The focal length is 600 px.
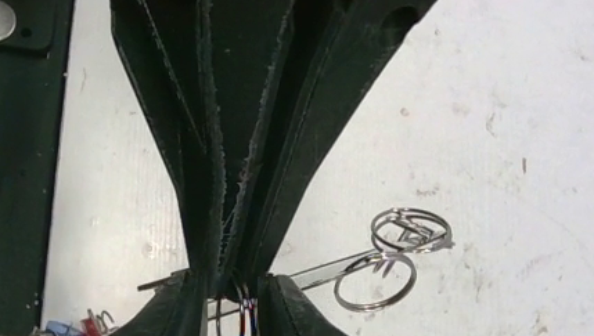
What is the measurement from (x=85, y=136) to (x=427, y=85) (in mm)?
255

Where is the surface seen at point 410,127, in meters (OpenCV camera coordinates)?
(0.082, -0.029, 0.455)

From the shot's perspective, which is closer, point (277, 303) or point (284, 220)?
point (277, 303)

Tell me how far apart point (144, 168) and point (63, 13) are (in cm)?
11.1

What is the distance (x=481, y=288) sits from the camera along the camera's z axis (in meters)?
0.444

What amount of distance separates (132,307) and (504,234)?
0.281 meters

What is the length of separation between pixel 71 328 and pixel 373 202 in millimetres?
217

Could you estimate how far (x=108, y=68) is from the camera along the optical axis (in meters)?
0.377

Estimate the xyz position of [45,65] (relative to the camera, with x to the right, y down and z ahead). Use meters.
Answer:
(-0.154, -0.063, 0.359)

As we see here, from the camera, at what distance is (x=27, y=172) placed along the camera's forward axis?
0.340m

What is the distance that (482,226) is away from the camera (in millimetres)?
458

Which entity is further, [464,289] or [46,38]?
[464,289]

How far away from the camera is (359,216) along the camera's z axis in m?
0.420

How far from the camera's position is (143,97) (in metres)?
0.151

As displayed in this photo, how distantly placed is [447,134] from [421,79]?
0.046m

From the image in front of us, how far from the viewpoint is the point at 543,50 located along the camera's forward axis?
1.721 ft

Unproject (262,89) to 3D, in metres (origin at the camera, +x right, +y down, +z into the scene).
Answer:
(-0.007, -0.015, 0.114)

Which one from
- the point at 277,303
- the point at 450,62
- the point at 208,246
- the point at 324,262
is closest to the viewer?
the point at 277,303

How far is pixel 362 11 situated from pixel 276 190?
1.68 inches

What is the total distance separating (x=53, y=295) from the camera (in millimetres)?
331

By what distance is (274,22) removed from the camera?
10.5 cm

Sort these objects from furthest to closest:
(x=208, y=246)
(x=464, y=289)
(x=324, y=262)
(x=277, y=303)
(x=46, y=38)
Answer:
(x=464, y=289), (x=324, y=262), (x=46, y=38), (x=208, y=246), (x=277, y=303)

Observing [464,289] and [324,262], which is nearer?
[324,262]
